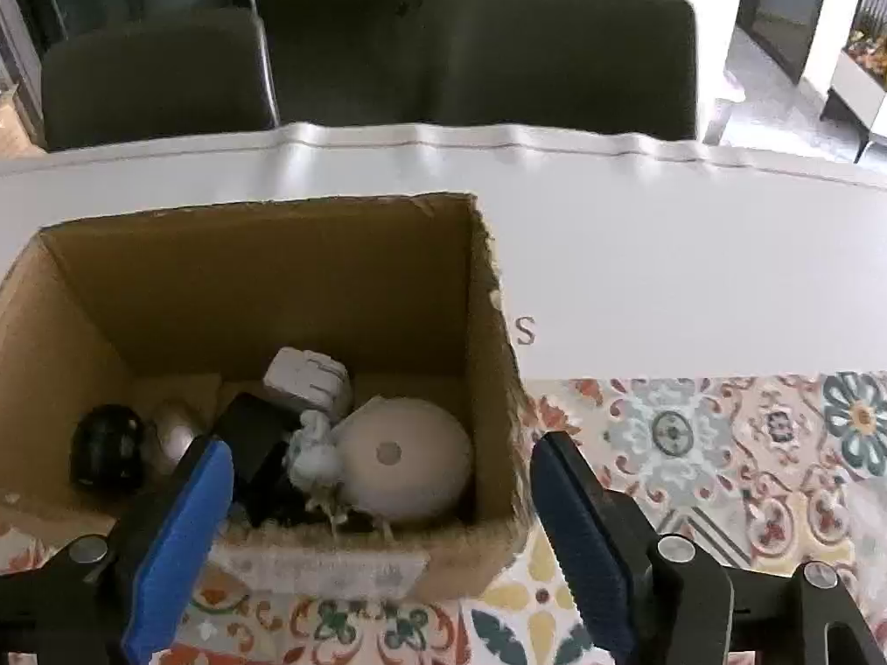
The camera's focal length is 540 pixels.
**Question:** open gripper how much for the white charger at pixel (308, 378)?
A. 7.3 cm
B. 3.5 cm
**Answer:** B.

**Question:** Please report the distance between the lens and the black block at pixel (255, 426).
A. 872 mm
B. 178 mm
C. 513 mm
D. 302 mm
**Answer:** D.

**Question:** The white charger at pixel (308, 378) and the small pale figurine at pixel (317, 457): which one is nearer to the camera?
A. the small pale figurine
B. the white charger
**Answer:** A.

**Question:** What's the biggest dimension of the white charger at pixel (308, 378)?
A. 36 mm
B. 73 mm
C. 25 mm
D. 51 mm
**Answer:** D.

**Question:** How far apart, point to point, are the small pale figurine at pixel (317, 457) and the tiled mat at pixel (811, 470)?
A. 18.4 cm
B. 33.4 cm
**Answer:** B.

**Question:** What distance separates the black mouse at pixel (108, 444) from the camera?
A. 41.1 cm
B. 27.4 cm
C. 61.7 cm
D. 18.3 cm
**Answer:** B.

